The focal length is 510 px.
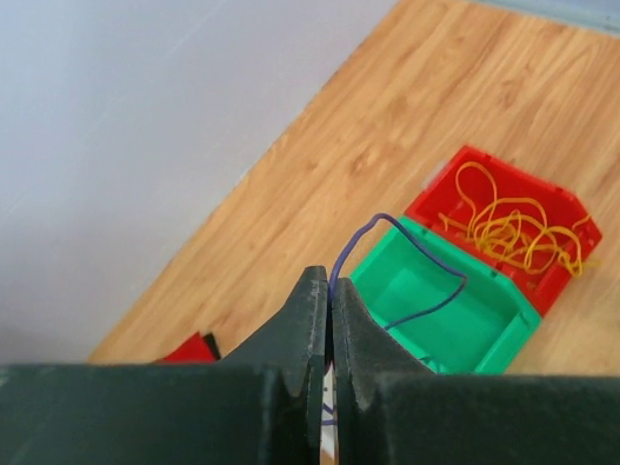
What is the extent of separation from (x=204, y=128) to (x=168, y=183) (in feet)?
0.283

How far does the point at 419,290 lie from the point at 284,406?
0.582 meters

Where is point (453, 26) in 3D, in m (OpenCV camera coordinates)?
(0.234, -0.335, 0.808)

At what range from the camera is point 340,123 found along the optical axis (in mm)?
779

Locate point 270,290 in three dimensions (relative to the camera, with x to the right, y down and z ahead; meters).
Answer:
(-0.052, 0.075, 0.673)

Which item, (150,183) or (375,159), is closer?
(150,183)

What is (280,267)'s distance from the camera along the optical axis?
27.02 inches

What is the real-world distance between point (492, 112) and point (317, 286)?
0.655 meters

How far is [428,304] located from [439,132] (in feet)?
0.854

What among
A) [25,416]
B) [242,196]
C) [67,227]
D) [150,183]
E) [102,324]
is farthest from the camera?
[242,196]

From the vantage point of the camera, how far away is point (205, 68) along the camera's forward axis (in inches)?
25.45

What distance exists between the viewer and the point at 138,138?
619mm

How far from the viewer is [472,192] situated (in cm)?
61.0

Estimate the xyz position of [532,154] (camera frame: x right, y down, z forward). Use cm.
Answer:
(29.2, -10.2, 65.1)

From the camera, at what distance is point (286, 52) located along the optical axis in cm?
73.6

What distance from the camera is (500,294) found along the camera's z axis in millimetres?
521

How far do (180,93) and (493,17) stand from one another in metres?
0.513

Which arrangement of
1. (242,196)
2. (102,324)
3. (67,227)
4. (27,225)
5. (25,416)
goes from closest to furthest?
(25,416) → (27,225) → (67,227) → (102,324) → (242,196)

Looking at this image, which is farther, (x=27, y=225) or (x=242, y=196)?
(x=242, y=196)

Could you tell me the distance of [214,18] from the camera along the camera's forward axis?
2.045 ft

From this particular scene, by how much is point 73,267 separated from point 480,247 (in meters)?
0.489

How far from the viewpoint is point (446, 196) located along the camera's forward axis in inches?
23.81
